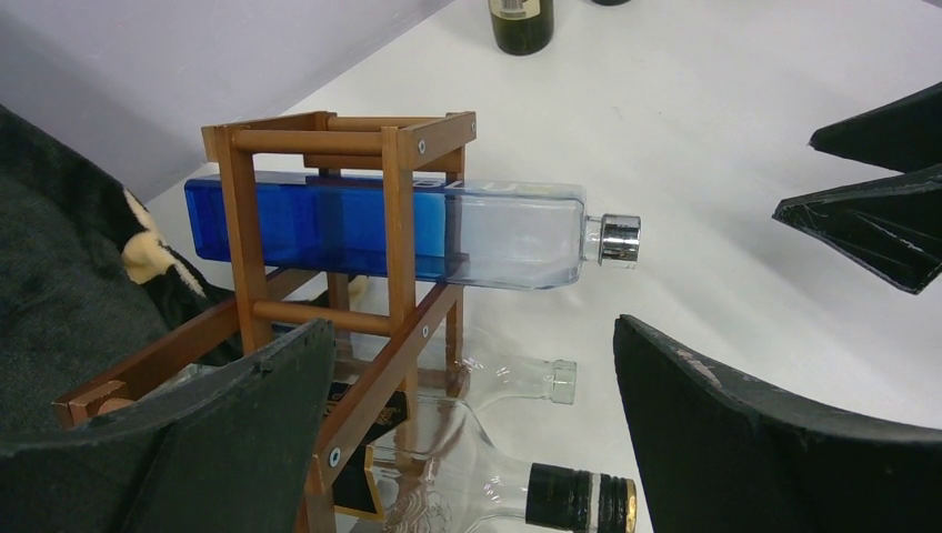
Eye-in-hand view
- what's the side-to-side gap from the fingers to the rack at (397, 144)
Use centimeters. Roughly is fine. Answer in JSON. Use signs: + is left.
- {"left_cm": 4}
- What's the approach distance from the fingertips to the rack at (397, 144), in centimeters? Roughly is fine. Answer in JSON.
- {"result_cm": 12}
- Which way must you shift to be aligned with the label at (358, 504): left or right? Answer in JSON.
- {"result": "left"}
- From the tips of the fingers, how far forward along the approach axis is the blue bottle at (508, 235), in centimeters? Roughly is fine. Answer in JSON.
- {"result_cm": 12}
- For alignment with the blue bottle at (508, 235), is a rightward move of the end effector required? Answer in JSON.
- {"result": true}
